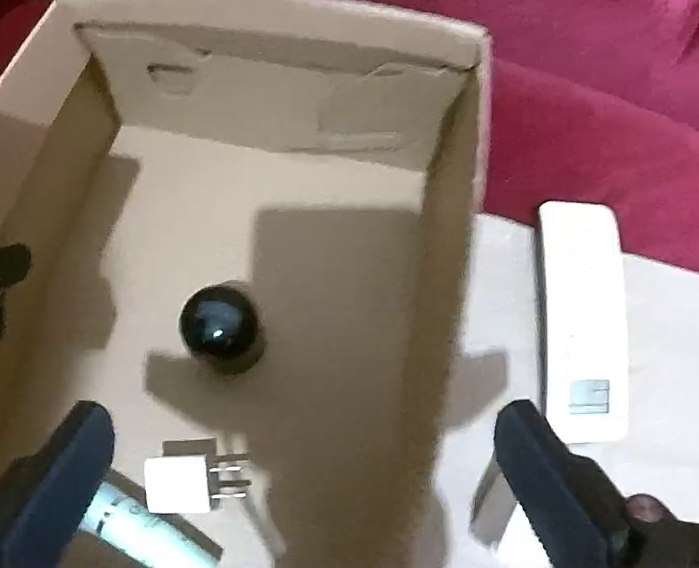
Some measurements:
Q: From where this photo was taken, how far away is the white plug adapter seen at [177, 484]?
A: Roughly 20.4 cm from the viewpoint.
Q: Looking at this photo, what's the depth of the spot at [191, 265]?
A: Around 26.7 cm.
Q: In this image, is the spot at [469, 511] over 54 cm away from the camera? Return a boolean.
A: False
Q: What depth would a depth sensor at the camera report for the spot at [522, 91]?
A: Roughly 33.4 cm from the viewpoint.
